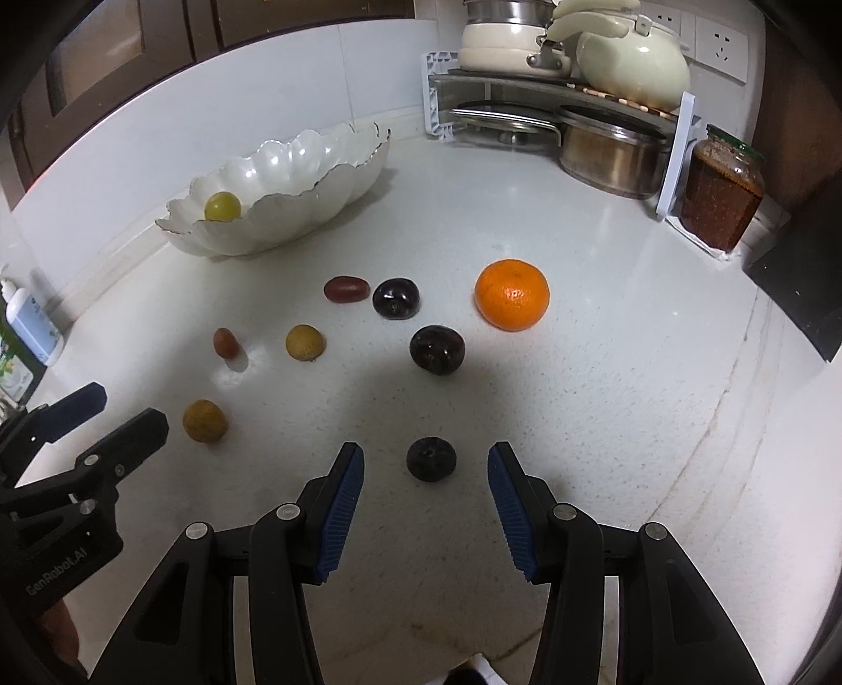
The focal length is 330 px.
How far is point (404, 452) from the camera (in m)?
0.154
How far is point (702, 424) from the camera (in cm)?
14.3
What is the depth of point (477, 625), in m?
0.102
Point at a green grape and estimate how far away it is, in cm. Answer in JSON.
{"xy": [223, 205], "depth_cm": 29.2}
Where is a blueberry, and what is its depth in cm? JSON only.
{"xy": [431, 457], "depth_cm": 13.9}
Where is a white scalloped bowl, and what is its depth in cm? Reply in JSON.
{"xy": [293, 186], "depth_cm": 36.6}
